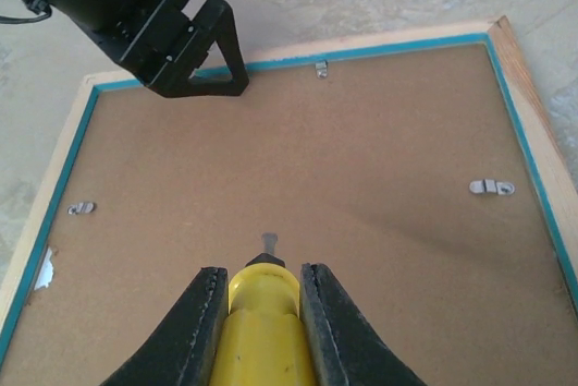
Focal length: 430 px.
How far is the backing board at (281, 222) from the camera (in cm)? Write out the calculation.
True size: about 30.9 cm
Edges: (49, 222), (545, 222)
Size in the image = 545 - 49 = 496 px
Distance from the camera = focal length * true size / size in the image = 430 * 30.9 / 496 = 26.8 cm
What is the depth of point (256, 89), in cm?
32.3
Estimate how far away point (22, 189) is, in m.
0.338
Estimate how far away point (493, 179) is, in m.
0.239
